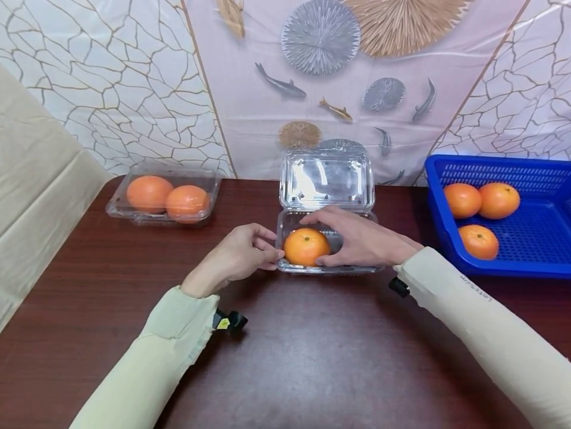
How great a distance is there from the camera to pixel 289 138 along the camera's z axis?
53.2cm

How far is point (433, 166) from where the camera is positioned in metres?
0.507

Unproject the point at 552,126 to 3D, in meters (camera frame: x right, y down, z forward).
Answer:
(0.450, -0.165, 0.445)

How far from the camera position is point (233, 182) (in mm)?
653

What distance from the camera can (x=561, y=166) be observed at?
20.17 inches

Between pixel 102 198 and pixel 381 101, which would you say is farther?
pixel 102 198

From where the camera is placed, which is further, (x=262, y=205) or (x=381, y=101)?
(x=262, y=205)

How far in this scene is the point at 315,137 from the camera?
1.727ft

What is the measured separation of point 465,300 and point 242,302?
12.60 inches

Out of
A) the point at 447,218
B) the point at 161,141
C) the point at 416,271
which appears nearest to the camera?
the point at 416,271

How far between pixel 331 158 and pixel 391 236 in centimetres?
24.8

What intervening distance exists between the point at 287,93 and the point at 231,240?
26.2cm

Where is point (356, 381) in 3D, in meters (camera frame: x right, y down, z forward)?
(0.097, 0.254, 0.388)

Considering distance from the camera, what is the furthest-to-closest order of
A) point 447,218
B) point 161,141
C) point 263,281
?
1. point 161,141
2. point 263,281
3. point 447,218

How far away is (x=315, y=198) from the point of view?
54.5cm

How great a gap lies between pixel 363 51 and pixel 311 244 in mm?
306

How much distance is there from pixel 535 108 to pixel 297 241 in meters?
0.437

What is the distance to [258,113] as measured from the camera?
485 mm

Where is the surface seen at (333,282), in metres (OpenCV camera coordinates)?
(0.081, 0.127, 0.479)

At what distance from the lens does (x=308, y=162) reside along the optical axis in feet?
1.859

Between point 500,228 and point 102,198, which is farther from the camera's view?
point 102,198

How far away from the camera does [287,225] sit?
0.529 m

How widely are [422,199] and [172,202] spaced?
0.502m
